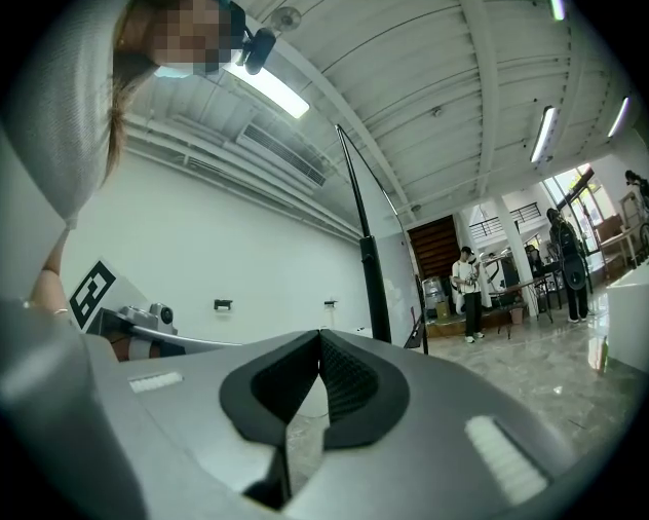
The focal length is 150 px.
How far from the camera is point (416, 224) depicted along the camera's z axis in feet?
11.02

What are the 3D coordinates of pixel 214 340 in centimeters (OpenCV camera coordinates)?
(-102.9, 76.2, 117.4)

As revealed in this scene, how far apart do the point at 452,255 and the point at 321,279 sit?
3715 millimetres

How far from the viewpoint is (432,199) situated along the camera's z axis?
9.348 feet

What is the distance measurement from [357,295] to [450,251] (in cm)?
291.9

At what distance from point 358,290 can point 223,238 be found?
2.86m

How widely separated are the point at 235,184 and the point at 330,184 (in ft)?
4.53

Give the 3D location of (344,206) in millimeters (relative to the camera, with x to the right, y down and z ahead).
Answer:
(381, -1024, 2822)

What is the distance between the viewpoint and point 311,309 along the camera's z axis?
7.284 feet

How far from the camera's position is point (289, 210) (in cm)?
239.8

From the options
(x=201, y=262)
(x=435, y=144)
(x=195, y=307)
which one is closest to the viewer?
(x=195, y=307)

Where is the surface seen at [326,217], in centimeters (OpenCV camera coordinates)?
(2.8, -76.4, 270.3)

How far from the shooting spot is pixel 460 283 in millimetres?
2068

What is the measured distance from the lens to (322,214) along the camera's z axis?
264.5cm

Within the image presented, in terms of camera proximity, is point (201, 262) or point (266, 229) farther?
point (266, 229)

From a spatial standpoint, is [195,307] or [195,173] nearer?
[195,307]

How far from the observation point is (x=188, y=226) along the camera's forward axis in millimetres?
1276

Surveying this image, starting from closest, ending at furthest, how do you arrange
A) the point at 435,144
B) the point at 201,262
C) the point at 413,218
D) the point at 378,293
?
the point at 378,293 → the point at 201,262 → the point at 435,144 → the point at 413,218

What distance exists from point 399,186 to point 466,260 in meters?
1.71

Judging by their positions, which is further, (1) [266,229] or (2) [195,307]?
(1) [266,229]

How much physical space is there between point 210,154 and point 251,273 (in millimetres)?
1439

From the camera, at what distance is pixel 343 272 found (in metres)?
3.18

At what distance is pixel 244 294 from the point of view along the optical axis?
1562 millimetres
